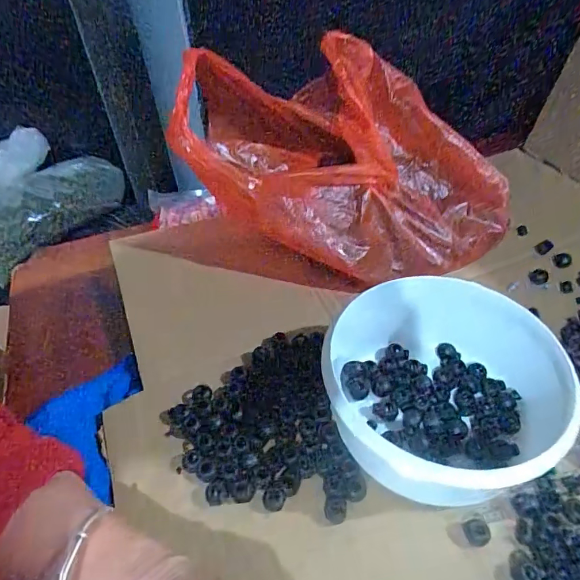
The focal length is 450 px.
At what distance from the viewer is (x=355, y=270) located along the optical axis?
1.453 ft

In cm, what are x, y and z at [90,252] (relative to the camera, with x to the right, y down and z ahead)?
(-23.2, -4.4, 52.4)

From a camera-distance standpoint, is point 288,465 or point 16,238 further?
point 16,238

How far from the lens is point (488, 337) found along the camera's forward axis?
1.188ft

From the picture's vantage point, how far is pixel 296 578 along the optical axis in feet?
0.921

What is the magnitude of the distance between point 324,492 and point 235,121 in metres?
0.375

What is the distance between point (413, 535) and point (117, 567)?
185 millimetres

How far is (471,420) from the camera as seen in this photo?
0.344 m

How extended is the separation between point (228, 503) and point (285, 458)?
0.049 meters

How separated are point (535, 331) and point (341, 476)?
0.576ft

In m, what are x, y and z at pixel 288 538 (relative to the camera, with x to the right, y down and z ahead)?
(-0.001, 0.163, 0.296)

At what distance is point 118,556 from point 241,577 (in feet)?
0.249

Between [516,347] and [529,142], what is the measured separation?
382 mm

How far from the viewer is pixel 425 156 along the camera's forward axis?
468 mm

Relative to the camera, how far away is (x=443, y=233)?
0.454m

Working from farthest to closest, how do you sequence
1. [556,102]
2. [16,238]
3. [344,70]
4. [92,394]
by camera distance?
[16,238]
[556,102]
[344,70]
[92,394]

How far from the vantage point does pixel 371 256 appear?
1.431 feet

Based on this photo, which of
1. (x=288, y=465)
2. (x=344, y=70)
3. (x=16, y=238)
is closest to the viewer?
(x=288, y=465)

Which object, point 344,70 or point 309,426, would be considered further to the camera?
point 344,70

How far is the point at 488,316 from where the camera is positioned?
0.355 metres

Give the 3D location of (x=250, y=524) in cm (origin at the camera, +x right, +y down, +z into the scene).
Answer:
(-2.7, 15.7, 30.1)

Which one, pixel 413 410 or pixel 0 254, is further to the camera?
pixel 0 254

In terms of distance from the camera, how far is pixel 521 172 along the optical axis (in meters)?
0.604
